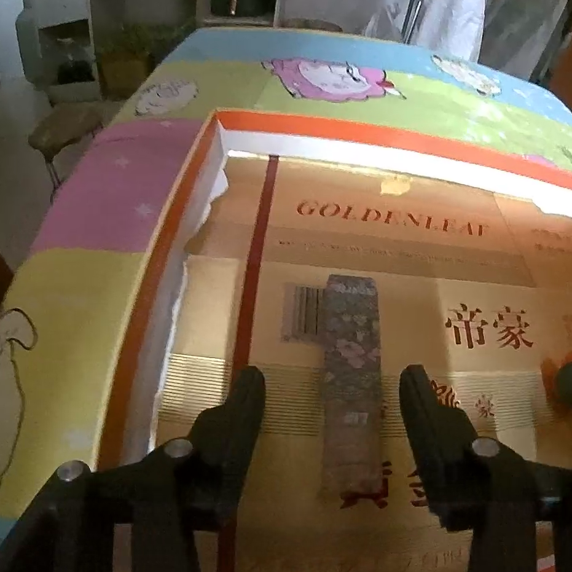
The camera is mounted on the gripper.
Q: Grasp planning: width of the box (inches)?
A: 0.8 inches
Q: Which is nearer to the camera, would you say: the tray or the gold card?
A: the tray
